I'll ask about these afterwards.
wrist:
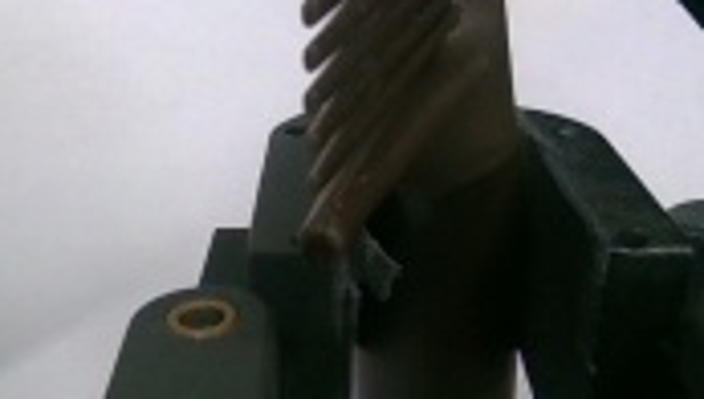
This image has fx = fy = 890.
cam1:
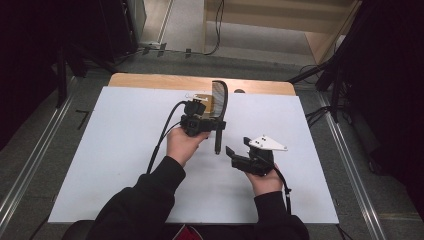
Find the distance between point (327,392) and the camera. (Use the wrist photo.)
8.1 centimeters

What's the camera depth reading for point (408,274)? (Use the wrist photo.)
8.9 centimeters

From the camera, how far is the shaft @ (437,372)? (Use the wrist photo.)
9.1 centimeters

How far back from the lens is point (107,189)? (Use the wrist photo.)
22.5 centimeters

